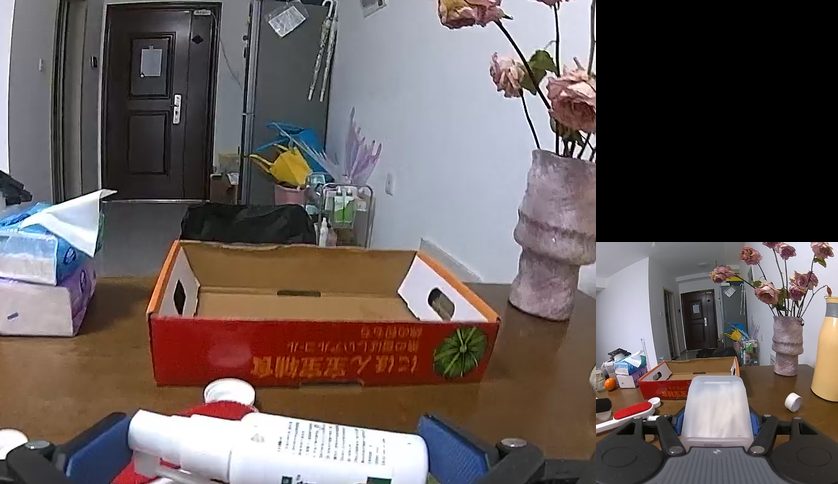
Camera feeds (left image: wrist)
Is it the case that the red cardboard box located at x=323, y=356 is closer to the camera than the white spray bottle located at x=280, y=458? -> No
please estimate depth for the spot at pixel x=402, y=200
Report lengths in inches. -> 73.2
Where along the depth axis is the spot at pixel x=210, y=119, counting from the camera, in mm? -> 4587
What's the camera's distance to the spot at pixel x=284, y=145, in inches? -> 111.0
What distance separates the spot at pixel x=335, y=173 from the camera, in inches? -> 93.4
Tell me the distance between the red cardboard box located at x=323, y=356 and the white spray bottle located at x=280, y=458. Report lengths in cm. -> 28.1
